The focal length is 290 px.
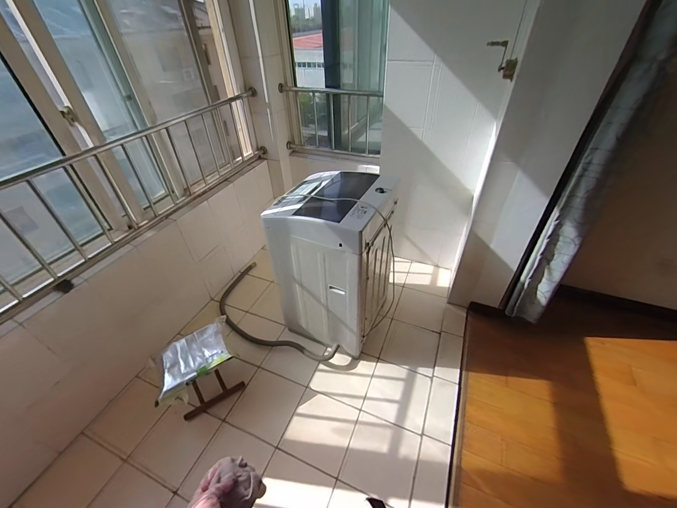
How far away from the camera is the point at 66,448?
137.2cm

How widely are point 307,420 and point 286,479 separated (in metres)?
0.239

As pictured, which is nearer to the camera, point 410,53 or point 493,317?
point 410,53

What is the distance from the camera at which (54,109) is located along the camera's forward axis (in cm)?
113.4

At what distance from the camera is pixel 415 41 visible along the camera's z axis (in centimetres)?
147.5

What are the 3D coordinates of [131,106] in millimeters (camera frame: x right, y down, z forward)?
(-986, -702, 1403)

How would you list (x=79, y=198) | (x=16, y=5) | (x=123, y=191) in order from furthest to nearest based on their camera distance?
1. (x=123, y=191)
2. (x=79, y=198)
3. (x=16, y=5)

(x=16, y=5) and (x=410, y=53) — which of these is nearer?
(x=16, y=5)

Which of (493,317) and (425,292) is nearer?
(493,317)

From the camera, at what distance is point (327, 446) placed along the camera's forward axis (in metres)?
1.348

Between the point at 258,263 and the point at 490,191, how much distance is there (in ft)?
5.401

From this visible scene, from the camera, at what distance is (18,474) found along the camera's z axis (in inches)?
47.91

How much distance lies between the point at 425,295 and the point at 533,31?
147.4 centimetres

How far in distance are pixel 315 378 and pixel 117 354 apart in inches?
40.56

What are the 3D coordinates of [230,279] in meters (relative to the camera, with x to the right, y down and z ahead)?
(-0.797, 0.189, 2.183)

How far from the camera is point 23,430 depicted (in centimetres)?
121.5

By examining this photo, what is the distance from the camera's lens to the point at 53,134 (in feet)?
3.753

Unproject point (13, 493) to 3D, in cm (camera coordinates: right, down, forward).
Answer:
(-133.0, 98.2, 120.8)

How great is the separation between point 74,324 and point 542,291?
2.276m

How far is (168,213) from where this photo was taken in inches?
64.39

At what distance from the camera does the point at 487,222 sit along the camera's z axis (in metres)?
1.547

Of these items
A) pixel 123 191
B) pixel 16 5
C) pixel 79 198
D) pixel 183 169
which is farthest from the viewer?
pixel 183 169

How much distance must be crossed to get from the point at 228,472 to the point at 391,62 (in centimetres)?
183.9
